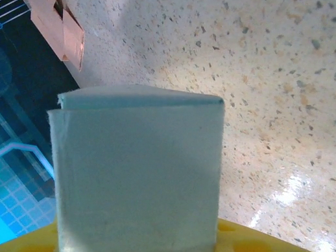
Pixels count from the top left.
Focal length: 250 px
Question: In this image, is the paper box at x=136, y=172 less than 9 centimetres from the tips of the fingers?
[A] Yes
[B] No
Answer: A

